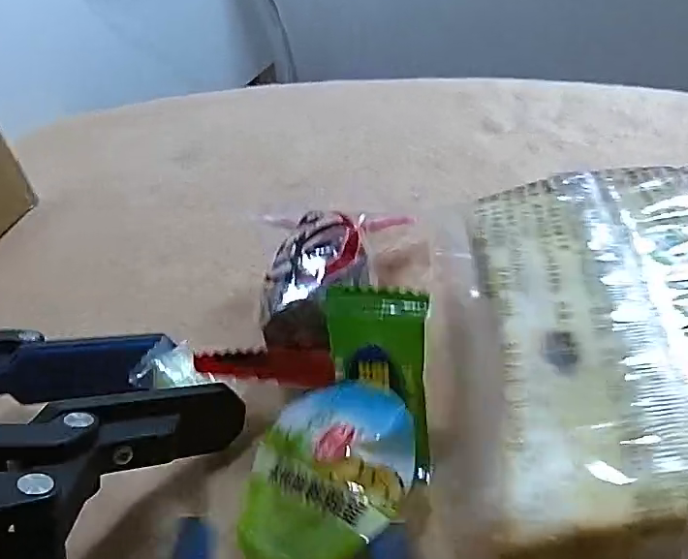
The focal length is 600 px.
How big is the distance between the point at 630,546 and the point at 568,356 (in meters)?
0.039

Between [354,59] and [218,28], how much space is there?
0.183 metres

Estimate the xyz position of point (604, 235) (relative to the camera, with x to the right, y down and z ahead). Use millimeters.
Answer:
(61, -12, 132)

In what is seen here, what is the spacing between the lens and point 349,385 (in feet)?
0.444

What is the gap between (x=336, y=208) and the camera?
235 millimetres

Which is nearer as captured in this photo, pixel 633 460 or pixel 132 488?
pixel 633 460

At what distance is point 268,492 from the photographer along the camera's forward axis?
12.4cm

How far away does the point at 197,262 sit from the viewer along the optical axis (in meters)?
0.229

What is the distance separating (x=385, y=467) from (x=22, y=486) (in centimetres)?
7.2

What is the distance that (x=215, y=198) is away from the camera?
10.48 inches

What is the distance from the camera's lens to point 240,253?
0.744 ft

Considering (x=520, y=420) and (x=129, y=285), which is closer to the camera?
(x=520, y=420)

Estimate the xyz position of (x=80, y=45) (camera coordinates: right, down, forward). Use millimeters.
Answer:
(-261, -254, 544)

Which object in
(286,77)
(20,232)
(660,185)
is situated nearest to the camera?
(660,185)

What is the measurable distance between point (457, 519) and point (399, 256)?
3.91 inches

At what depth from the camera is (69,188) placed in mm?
332

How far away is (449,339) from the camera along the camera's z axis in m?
0.166

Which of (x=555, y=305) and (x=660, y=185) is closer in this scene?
(x=555, y=305)

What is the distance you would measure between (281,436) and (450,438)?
0.137 ft

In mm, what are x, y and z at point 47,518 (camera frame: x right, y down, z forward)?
(-50, 39, 85)

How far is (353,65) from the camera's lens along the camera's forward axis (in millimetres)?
782

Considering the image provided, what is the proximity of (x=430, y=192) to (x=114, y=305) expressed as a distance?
0.427 feet

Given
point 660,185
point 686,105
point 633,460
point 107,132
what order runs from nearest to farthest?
point 633,460
point 660,185
point 686,105
point 107,132
